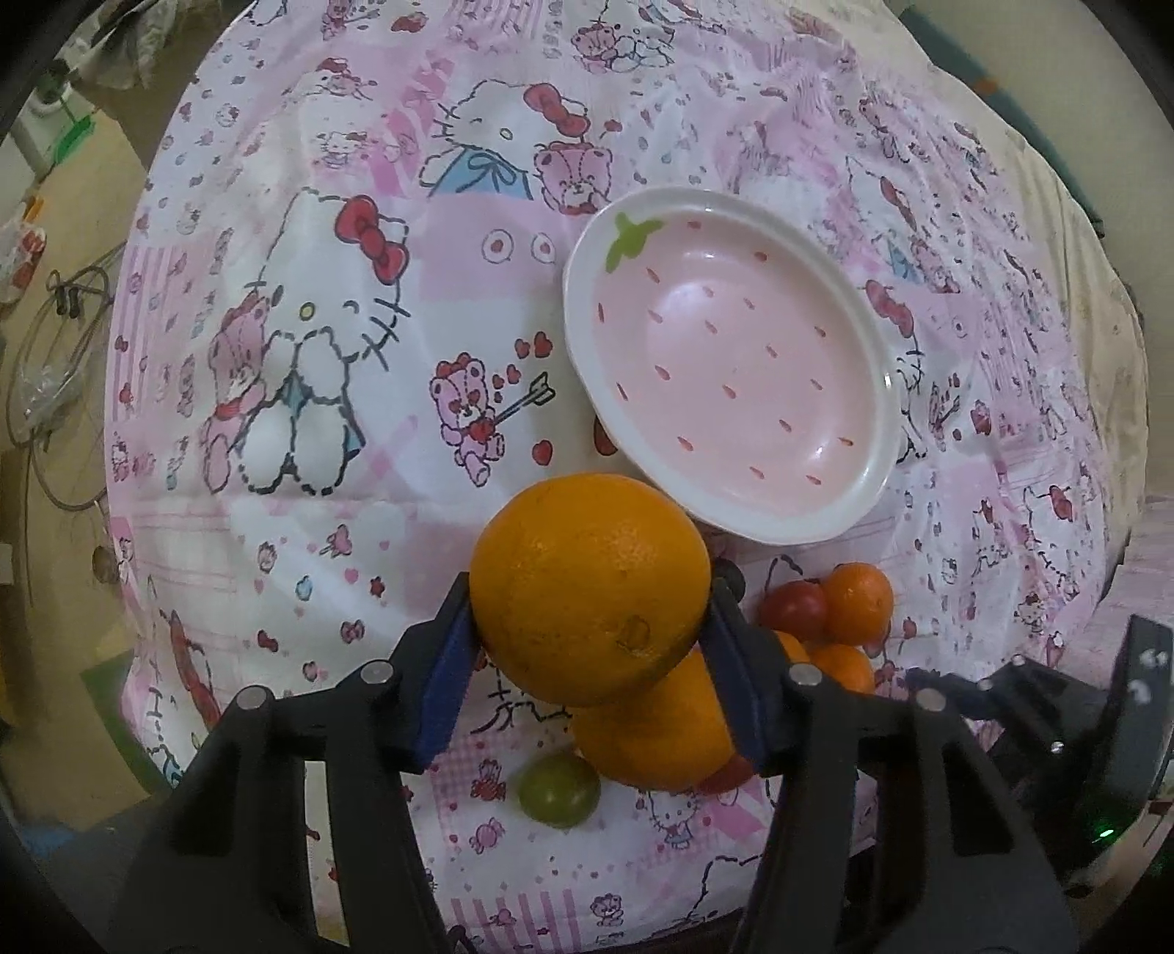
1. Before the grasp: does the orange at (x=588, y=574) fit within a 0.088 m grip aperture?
Yes.
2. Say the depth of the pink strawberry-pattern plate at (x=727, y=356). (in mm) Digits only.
223
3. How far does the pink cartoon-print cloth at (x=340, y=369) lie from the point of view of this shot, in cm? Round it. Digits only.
15
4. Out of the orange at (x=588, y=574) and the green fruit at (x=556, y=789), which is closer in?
orange
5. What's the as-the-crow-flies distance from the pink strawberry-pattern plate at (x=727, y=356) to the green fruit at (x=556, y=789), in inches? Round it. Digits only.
8
